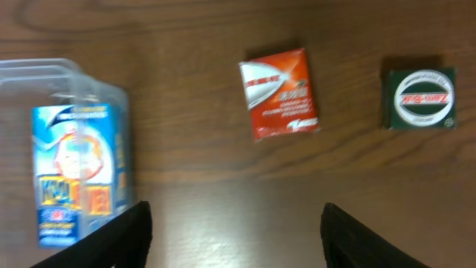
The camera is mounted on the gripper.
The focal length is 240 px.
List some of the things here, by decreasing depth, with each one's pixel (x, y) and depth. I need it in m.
clear plastic container: [68, 211], 0.283 m
blue box: [82, 182], 0.280 m
red packet: [278, 91], 0.250 m
dark green box: [425, 98], 0.243 m

